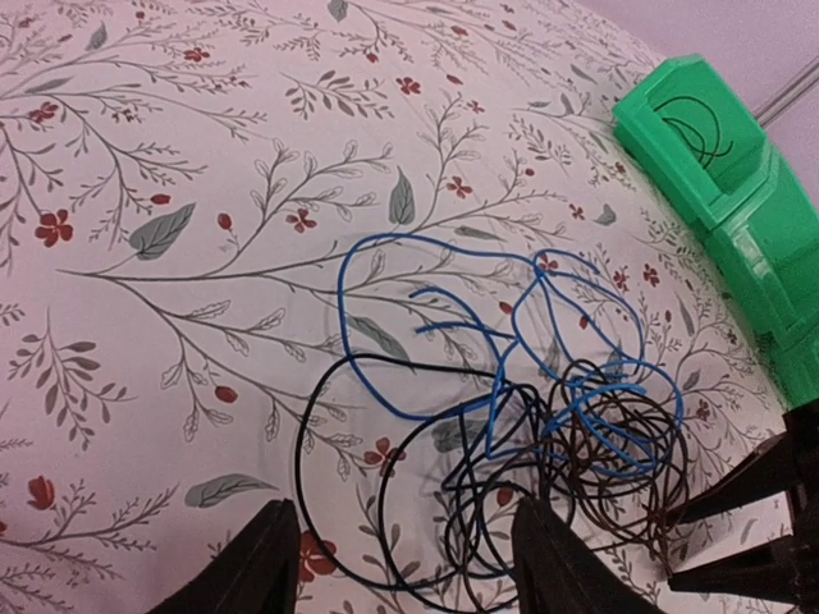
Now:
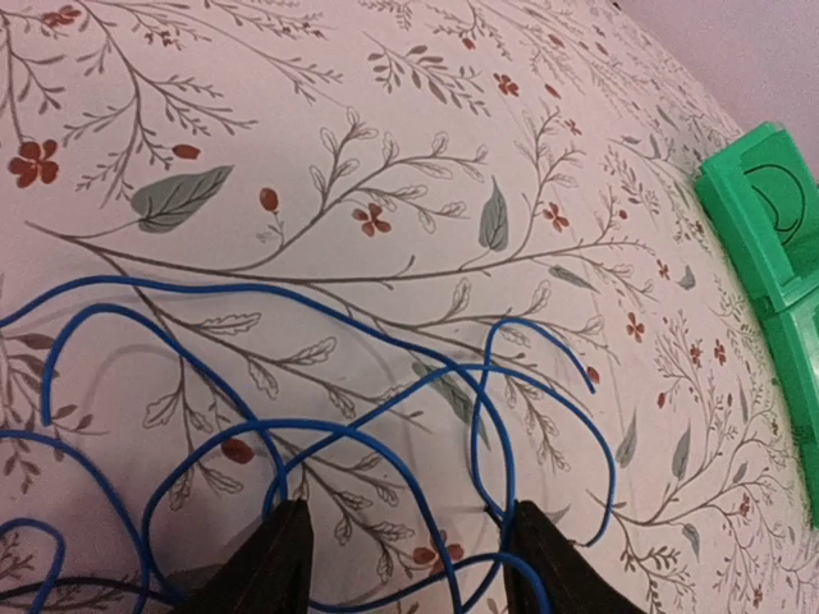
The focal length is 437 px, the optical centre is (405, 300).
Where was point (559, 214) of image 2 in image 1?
[463, 184]
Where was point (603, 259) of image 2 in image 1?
[509, 213]
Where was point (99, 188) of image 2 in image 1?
[105, 237]
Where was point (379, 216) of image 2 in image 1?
[306, 217]
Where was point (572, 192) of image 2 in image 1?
[475, 163]
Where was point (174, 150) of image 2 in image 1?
[152, 199]
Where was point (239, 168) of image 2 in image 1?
[200, 203]
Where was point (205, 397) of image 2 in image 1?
[200, 361]
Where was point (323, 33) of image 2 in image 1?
[247, 83]
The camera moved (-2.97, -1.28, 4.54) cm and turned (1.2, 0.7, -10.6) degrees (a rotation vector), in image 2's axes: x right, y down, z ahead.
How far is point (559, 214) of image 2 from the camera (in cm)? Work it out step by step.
In image 1: (463, 184)
Lens distortion: too large to triangulate
Depth by eye ≈ 18.1 cm
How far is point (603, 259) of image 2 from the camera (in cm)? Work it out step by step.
In image 1: (509, 213)
Lens distortion: too large to triangulate
Depth by eye ≈ 18.5 cm
